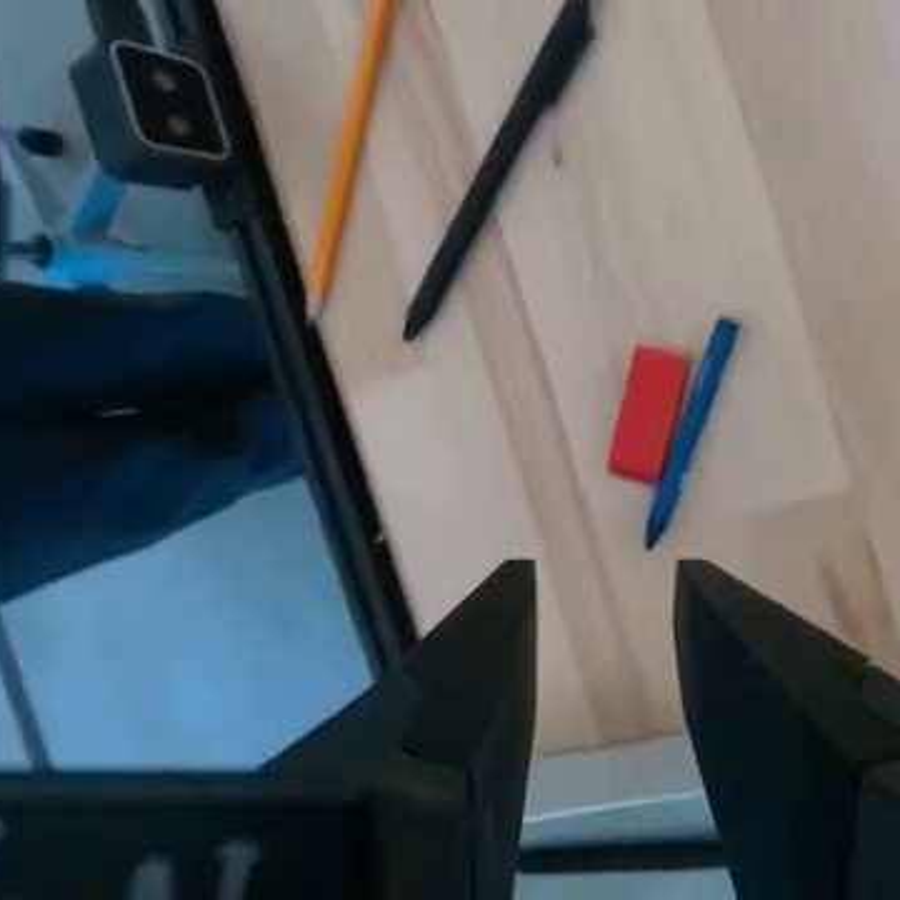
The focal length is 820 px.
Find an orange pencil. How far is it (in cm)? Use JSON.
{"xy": [361, 96], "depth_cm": 31.7}
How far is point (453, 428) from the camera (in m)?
0.329
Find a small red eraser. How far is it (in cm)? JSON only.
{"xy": [656, 383], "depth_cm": 28.8}
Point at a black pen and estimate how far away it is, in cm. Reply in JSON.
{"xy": [568, 38], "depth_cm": 27.8}
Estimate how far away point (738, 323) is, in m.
0.276
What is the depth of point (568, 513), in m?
0.314
